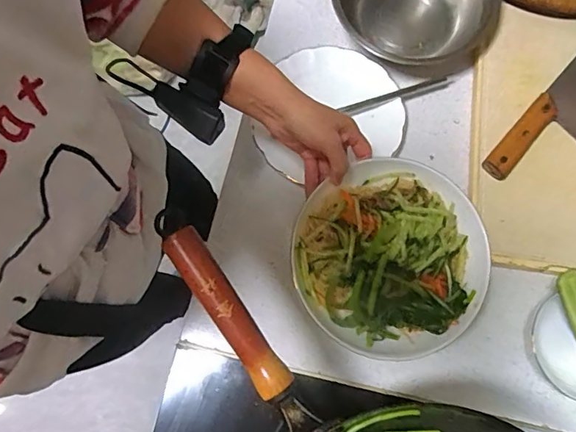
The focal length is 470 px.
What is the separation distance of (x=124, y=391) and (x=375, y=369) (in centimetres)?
100.1

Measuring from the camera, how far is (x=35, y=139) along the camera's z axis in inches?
10.61

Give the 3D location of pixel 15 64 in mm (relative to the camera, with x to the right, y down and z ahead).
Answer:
(-148, -83, 260)

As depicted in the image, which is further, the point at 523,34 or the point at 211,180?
the point at 211,180

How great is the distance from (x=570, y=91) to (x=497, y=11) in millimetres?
228

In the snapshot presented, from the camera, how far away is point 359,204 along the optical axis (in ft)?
1.54

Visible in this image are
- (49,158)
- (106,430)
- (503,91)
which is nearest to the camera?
(49,158)

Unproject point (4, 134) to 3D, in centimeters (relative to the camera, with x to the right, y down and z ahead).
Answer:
(-15.2, -4.4, 25.6)

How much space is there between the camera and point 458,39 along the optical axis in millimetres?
611

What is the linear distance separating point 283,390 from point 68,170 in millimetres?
234

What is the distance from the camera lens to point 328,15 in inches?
25.13

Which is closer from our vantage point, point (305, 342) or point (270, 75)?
point (270, 75)

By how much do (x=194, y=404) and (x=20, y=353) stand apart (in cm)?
41.6

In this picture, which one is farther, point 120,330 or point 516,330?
point 120,330

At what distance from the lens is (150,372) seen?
1.31 meters

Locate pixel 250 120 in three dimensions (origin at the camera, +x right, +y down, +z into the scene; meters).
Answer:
(-0.045, -0.117, 0.578)

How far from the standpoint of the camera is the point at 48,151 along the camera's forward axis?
0.890 ft

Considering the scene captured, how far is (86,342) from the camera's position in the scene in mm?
442

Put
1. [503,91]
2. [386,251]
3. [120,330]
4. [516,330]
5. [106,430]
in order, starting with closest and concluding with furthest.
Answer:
[386,251] → [516,330] → [503,91] → [120,330] → [106,430]

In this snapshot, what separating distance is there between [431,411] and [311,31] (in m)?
0.50

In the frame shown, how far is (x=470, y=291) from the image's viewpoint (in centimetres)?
46.7

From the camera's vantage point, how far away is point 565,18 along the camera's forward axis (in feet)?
2.02

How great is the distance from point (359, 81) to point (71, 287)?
41.5cm
